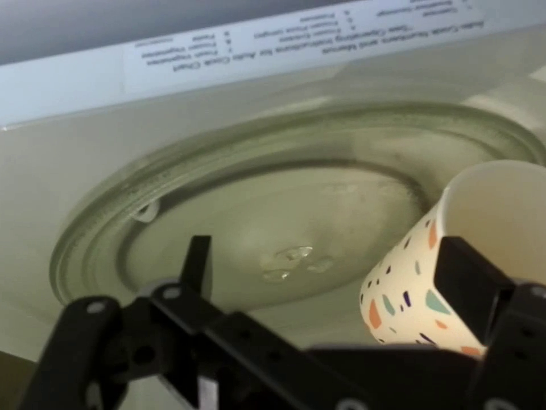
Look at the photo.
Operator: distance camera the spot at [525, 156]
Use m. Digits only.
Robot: 0.198
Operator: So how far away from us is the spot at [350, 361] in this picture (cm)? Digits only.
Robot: 9.2
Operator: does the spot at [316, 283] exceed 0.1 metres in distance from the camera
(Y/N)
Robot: Y
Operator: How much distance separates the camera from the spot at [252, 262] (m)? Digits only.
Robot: 0.242
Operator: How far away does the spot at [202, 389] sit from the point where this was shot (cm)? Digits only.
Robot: 9.6
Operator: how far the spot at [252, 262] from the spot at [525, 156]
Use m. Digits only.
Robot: 0.145
